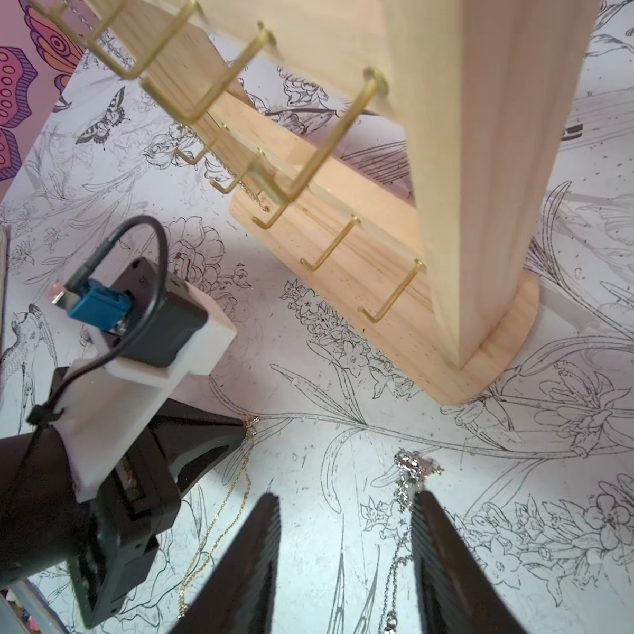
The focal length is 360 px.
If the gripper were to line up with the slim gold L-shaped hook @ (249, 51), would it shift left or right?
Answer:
left
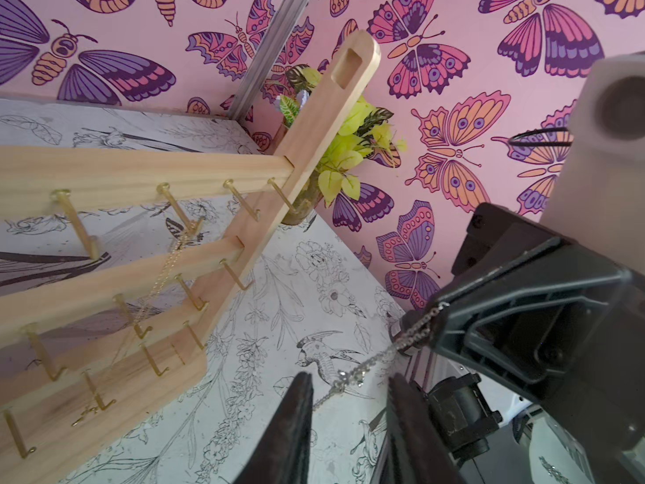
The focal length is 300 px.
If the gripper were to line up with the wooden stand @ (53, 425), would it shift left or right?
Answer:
left
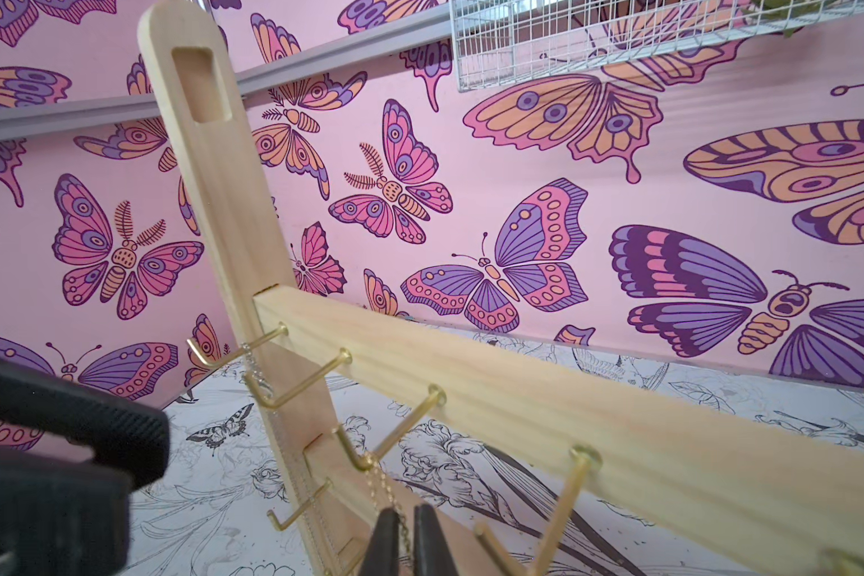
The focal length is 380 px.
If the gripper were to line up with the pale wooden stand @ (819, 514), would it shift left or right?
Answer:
right
